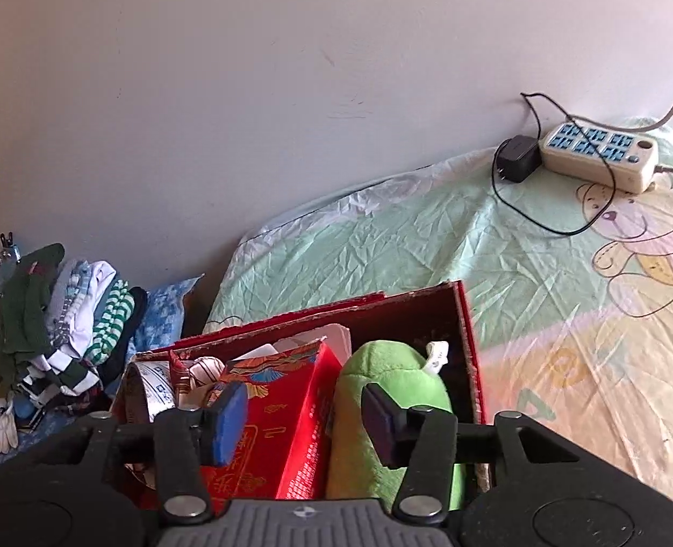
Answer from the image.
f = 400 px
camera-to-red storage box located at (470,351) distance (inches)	8.1
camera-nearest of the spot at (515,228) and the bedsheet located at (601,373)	bedsheet located at (601,373)
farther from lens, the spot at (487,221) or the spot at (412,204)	spot at (412,204)
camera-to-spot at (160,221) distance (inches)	27.6
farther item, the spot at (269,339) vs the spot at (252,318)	spot at (252,318)
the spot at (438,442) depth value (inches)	3.0
